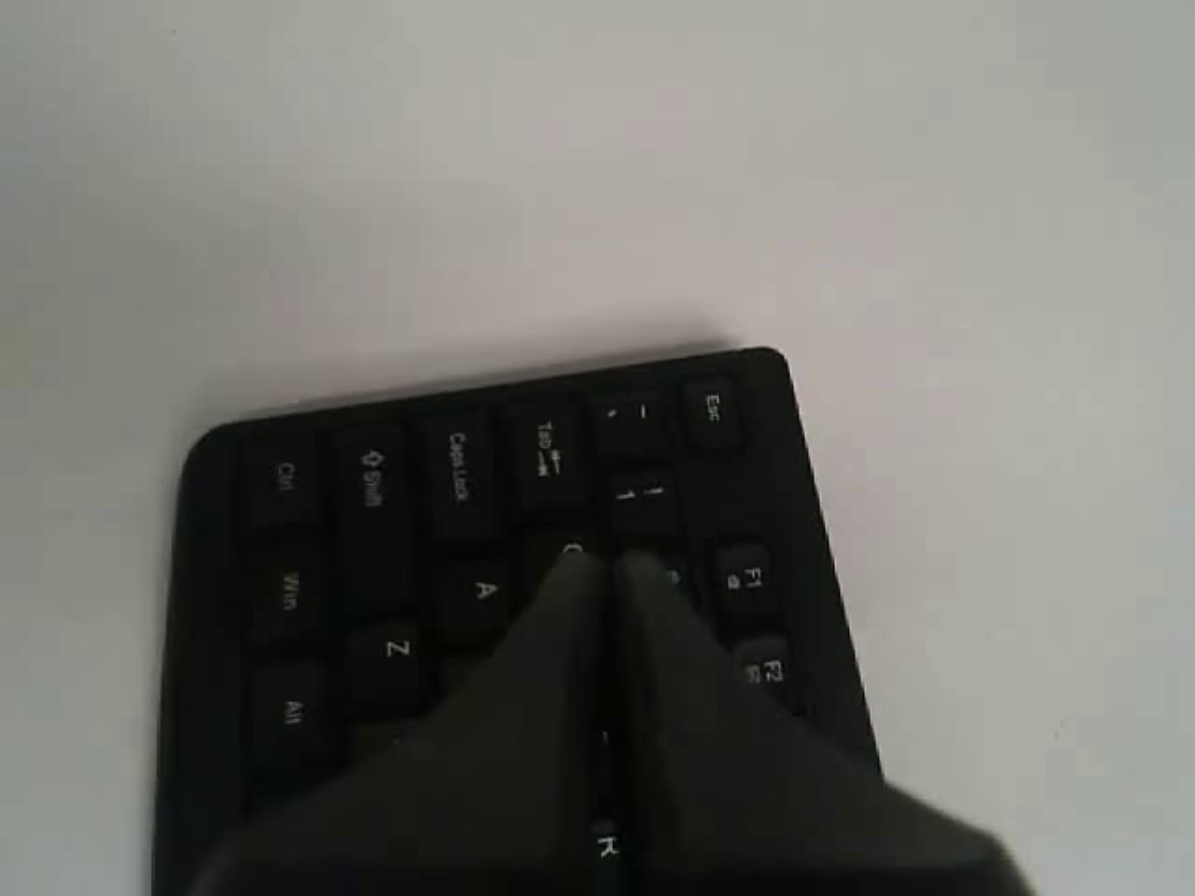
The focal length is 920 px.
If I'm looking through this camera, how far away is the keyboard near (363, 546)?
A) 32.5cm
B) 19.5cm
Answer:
B
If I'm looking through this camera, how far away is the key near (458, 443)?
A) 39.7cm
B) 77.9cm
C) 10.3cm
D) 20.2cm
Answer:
D
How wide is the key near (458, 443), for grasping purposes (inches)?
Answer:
0.6in
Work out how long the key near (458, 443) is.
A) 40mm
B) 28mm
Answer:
B
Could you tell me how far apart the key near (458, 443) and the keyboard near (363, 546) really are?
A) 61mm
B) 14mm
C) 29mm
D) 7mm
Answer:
C
